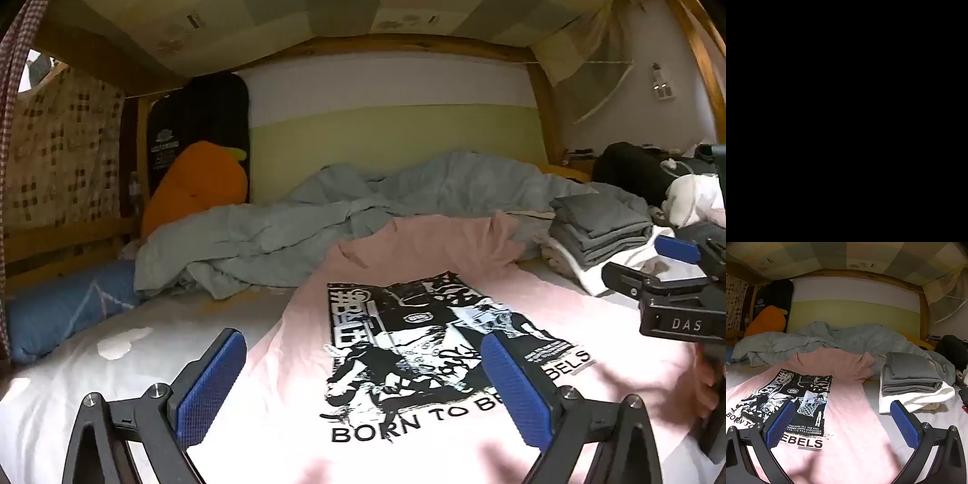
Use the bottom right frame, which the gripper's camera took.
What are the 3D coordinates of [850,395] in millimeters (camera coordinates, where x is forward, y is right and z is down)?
(322, 10, 92)

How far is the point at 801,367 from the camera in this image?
51.7cm

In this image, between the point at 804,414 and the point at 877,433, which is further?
the point at 804,414

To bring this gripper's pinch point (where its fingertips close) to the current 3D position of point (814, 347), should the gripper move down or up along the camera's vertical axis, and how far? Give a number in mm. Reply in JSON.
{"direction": "up", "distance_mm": 131}

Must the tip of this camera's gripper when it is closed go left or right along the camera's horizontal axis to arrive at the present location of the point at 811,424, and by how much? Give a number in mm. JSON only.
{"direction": "left", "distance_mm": 64}

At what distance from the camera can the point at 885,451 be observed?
0.129 m

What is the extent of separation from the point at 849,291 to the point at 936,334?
0.966 m

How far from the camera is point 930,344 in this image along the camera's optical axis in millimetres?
924

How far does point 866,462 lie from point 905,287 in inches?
56.21

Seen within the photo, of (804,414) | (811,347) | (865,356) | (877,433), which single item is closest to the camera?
(877,433)

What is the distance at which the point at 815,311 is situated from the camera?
100.3 cm

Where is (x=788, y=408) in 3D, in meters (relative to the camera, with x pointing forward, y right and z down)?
(0.083, -0.050, 0.039)

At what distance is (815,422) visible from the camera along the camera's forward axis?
0.649ft

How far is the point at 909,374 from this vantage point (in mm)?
249

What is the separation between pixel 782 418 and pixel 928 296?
1404 millimetres

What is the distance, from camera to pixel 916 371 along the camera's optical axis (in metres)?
0.250

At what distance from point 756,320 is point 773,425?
119.4 centimetres

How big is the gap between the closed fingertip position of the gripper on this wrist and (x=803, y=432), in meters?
0.116

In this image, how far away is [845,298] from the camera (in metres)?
0.996

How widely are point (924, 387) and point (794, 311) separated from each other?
1203 mm

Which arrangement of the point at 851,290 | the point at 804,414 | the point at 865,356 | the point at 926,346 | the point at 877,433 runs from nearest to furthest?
the point at 877,433
the point at 804,414
the point at 865,356
the point at 926,346
the point at 851,290

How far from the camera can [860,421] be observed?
0.692ft

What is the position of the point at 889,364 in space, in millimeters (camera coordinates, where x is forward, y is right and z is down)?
(320, 124, 3)

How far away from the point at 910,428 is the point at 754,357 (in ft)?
2.559

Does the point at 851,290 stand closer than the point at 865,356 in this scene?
No

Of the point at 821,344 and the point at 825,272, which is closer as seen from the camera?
the point at 821,344

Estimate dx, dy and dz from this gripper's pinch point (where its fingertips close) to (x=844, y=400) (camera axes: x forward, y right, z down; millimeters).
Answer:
(166, -2, 57)
